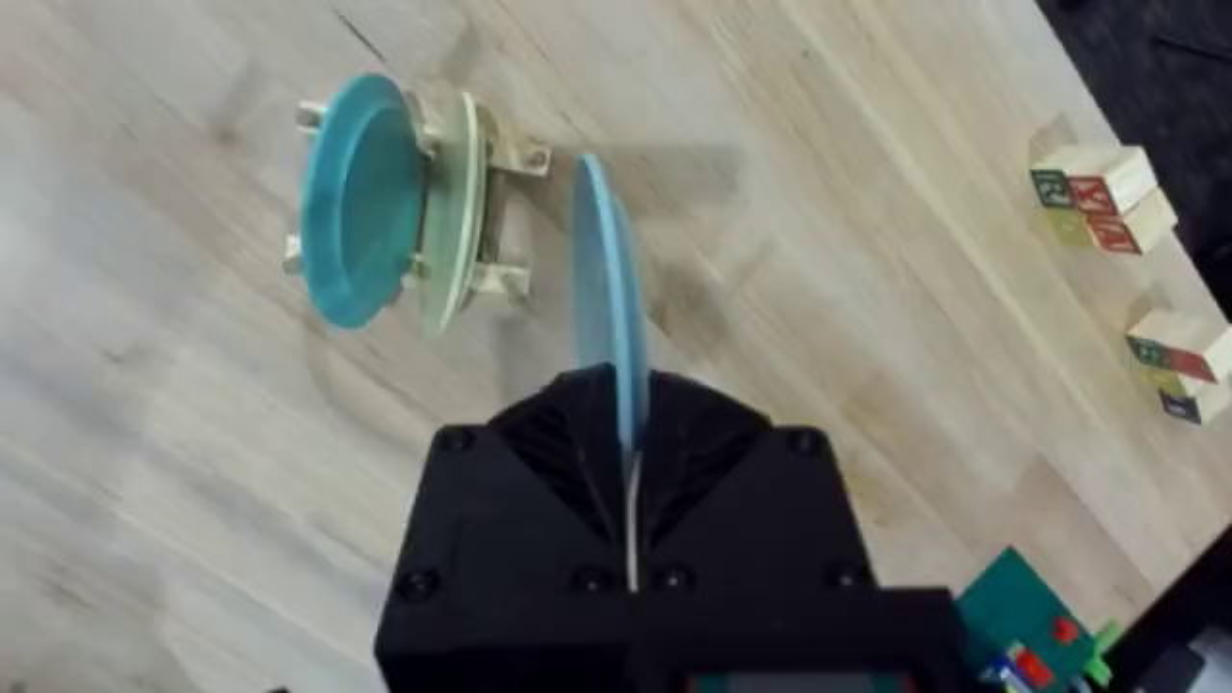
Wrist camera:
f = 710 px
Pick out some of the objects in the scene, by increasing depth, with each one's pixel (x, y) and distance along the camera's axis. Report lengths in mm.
wooden alphabet block: [1102, 179]; 419 mm
wooden alphabet block: [1152, 220]; 432 mm
wooden alphabet block: [1052, 187]; 462 mm
wooden alphabet block: [1071, 228]; 472 mm
wooden alphabet block: [1167, 339]; 497 mm
wooden alphabet block: [1161, 380]; 528 mm
red toy brick: [1065, 630]; 575 mm

